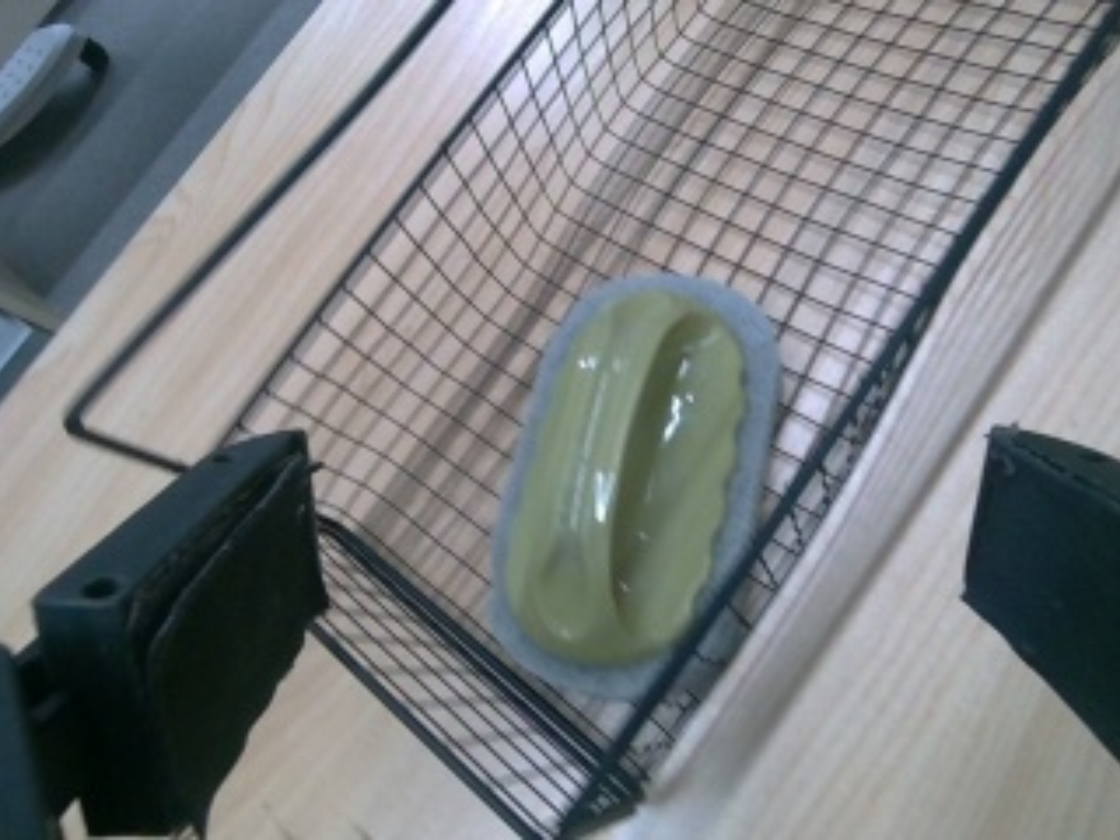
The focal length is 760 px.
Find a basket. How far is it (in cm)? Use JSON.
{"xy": [768, 148], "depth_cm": 28.2}
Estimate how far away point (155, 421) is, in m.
0.344
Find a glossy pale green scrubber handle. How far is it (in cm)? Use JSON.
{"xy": [617, 516], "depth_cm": 20.6}
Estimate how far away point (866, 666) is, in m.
0.215
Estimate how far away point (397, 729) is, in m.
0.255
